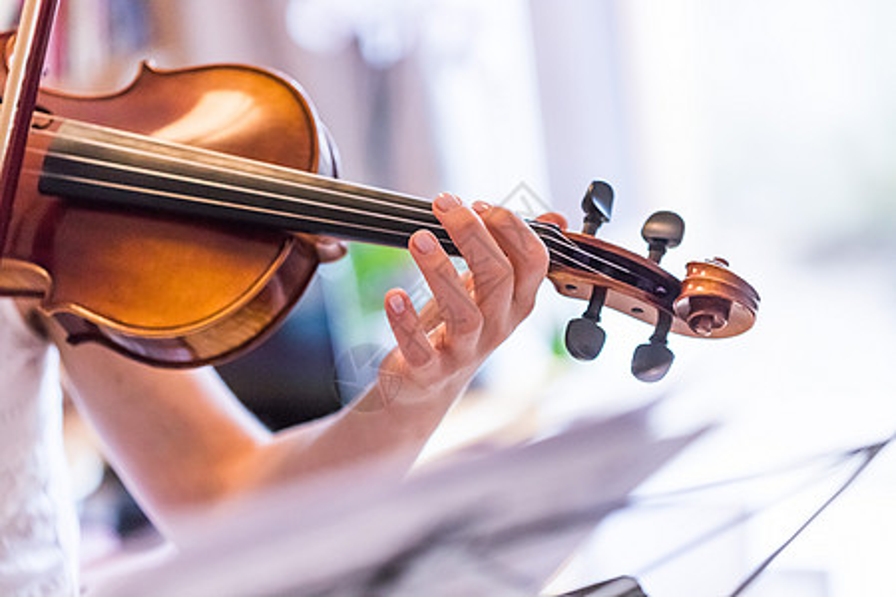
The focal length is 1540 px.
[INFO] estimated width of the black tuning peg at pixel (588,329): 18 mm
